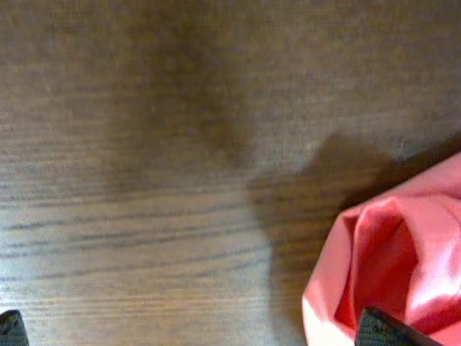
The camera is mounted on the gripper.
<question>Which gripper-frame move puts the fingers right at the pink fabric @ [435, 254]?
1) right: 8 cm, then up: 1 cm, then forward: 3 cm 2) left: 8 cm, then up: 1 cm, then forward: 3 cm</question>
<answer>1</answer>
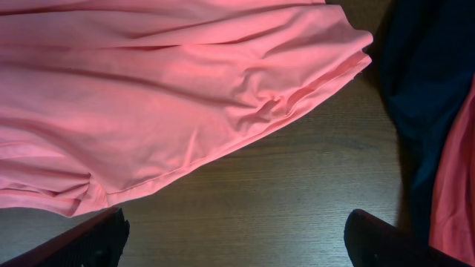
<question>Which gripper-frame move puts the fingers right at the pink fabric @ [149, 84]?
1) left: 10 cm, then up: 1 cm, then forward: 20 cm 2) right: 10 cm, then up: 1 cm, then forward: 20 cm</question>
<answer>1</answer>
